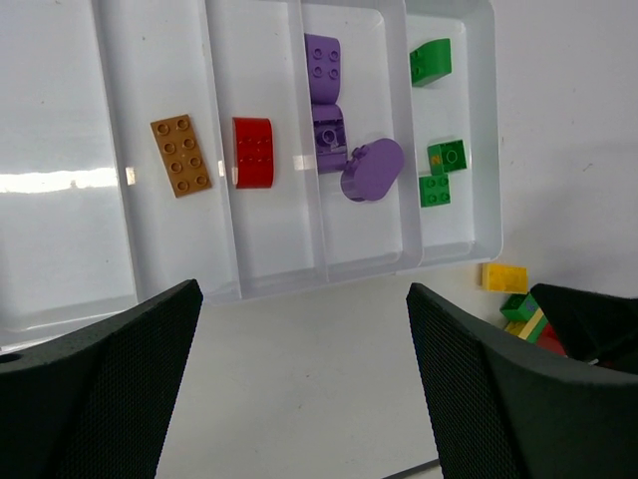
If I want a cropped picture showing the green square brick at (433, 187) without the red lego at (253, 132), should I cut from the right or left side?
Options: right | left
left
Suppose a tracker confused the two and placed the green square brick at (433, 187) at the red lego at (253, 132)'s location. In the image, is its error toward the right or left?
Options: right | left
left
If every pixel's x were replaced by width minus x, which side would the white tray at (98, 237) land on, left or right?
Options: left | right
right
